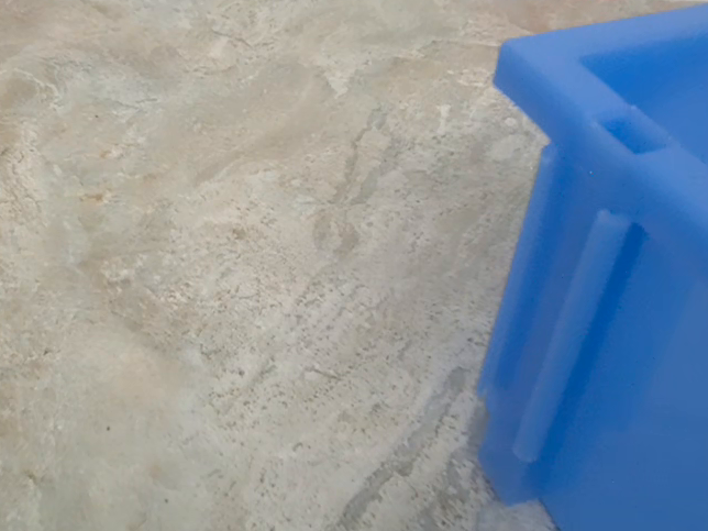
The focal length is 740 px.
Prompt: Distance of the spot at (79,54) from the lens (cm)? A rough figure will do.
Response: 38 centimetres

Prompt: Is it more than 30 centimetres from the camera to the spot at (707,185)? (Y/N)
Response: N

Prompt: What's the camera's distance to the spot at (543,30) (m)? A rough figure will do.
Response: 0.43 metres

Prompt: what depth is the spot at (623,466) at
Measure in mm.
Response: 183 millimetres

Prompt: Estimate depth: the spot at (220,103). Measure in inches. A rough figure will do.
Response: 14 inches

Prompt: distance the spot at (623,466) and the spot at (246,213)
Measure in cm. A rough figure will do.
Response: 17 centimetres

